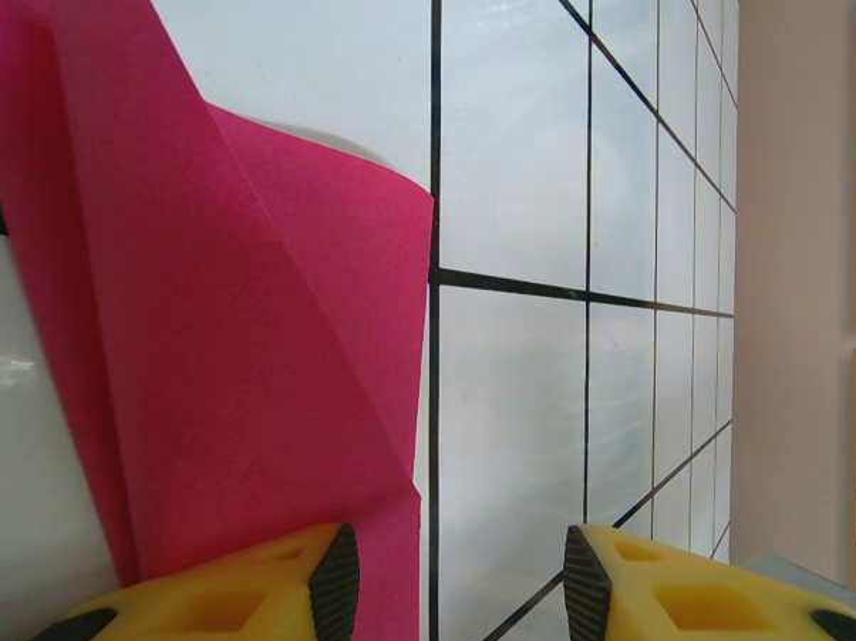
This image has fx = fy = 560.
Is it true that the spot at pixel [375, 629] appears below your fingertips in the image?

yes

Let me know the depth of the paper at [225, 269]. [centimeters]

8.0 cm

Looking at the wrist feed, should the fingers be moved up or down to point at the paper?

up

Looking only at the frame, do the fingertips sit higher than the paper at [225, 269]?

no

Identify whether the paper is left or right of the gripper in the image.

left

